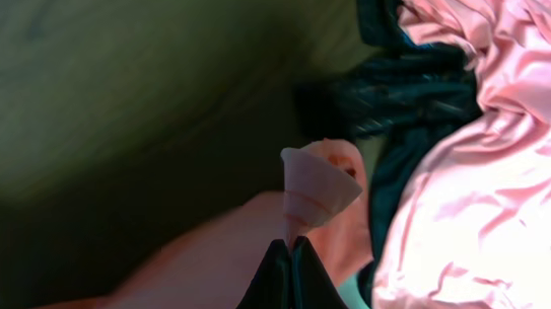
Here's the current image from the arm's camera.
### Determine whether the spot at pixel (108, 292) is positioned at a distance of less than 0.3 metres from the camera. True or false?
False.

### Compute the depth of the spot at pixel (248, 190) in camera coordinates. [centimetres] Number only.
44

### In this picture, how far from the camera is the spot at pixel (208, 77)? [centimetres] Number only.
43

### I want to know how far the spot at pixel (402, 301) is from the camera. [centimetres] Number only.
41

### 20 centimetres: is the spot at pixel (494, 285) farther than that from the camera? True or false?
True.

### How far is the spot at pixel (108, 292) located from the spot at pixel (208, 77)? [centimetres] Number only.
34

